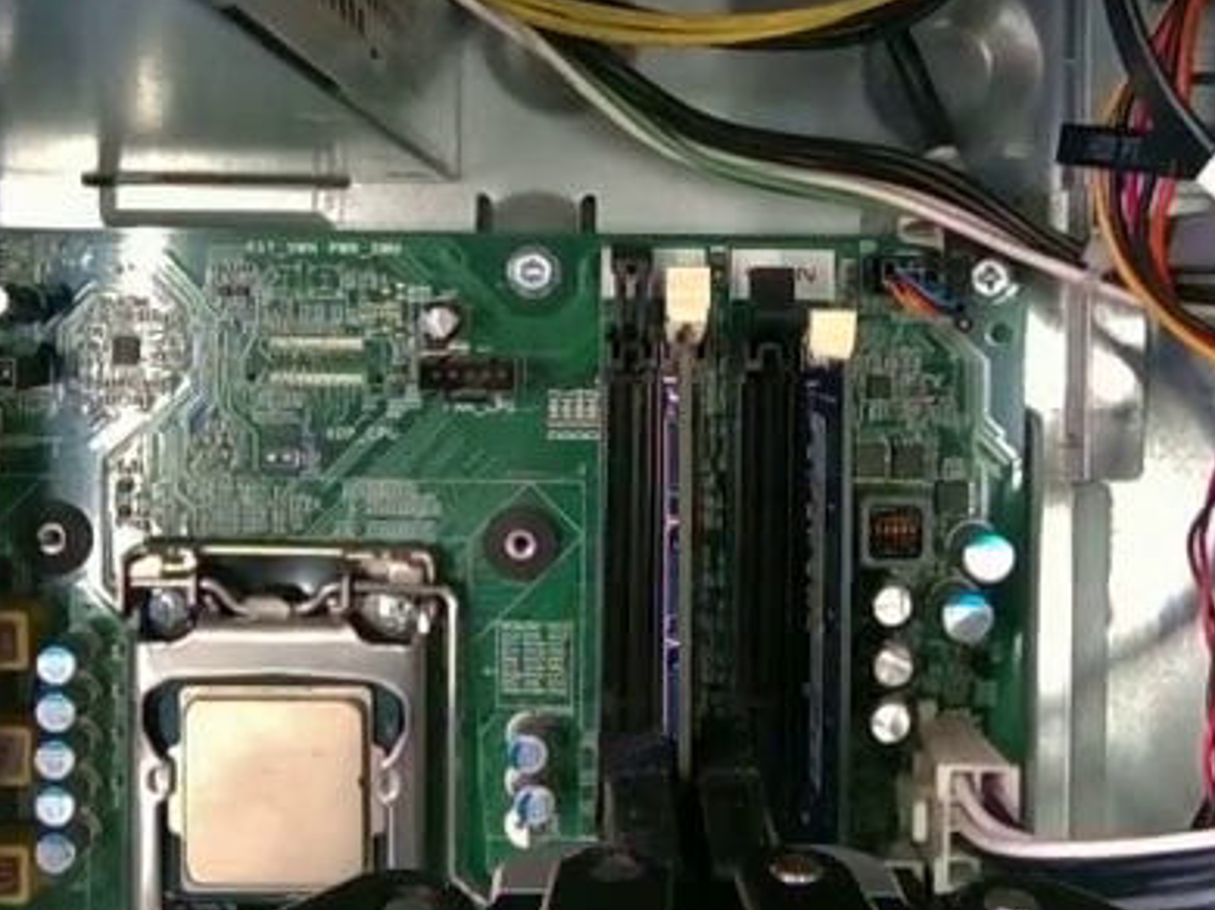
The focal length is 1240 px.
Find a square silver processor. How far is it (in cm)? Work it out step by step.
Pixel: (275, 758)
Edges: (272, 687), (272, 892)
Size in pixels = 892 - 687 = 205 px
True size: about 3.3 cm
Distance = focal length * true size / size in pixels = 1240 * 3.3 / 205 = 20.0 cm
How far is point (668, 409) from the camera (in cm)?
18.9
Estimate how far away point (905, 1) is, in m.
0.169
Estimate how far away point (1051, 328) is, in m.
0.202
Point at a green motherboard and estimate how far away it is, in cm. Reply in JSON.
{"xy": [101, 593], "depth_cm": 19.4}
